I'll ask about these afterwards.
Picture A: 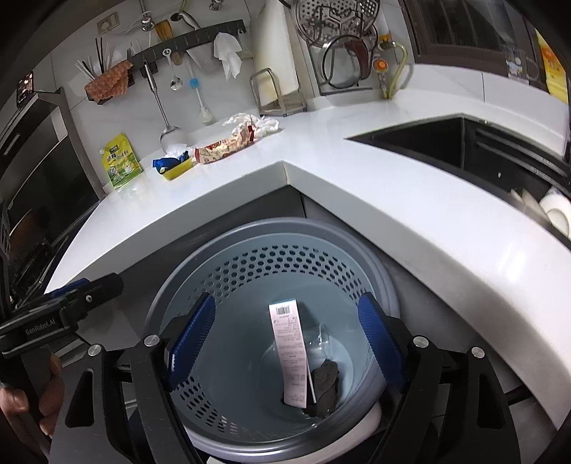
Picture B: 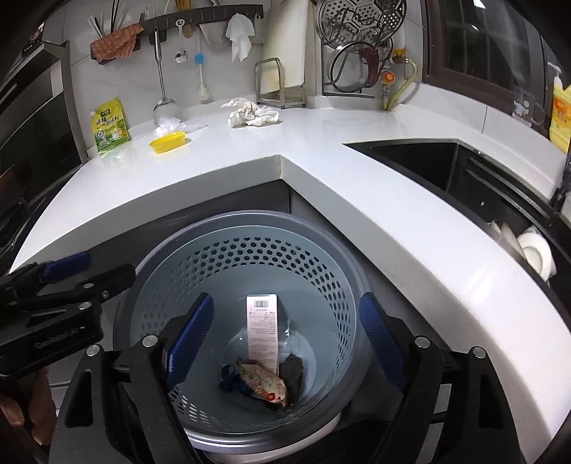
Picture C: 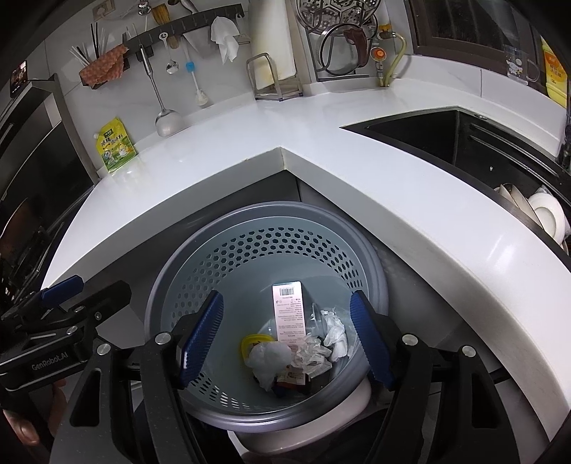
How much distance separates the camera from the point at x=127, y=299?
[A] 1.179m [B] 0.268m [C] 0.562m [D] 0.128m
[D] 0.128m
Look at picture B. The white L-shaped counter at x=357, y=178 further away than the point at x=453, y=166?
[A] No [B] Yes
[A] No
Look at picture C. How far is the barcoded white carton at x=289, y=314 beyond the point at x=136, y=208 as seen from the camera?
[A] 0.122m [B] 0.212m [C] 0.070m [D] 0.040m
[A] 0.122m
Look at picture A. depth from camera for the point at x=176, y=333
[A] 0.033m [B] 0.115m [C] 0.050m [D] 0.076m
[D] 0.076m
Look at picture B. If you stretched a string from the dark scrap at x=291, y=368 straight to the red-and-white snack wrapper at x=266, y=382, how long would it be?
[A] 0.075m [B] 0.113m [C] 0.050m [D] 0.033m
[C] 0.050m
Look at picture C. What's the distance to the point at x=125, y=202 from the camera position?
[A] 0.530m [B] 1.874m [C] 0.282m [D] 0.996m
[C] 0.282m
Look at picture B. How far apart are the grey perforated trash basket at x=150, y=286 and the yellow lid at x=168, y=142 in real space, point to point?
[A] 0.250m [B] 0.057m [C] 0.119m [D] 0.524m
[A] 0.250m
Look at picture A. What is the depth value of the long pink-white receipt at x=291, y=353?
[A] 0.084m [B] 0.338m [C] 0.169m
[B] 0.338m
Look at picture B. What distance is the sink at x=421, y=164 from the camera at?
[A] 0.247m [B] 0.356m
[B] 0.356m
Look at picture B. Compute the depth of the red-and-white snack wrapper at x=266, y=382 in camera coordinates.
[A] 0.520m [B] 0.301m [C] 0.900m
[B] 0.301m
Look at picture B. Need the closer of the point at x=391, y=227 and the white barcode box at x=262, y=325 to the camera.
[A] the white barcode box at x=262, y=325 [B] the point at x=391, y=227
[B] the point at x=391, y=227
